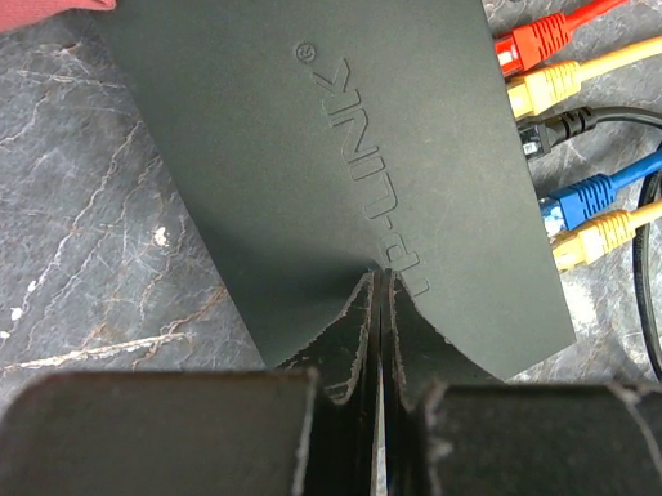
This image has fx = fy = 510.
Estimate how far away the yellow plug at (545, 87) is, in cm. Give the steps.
Actual size ≈ 1.2 cm
Edge pixels: (540, 70), (552, 106)
Apparent size = √((552 - 540)² + (106 - 70)²) = 38 px
Depth = focal length × actual size / apparent size = 510 × 1.2 / 38 = 16.1 cm
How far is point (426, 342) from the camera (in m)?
0.095
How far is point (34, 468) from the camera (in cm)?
3.0
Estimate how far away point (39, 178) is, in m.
0.144
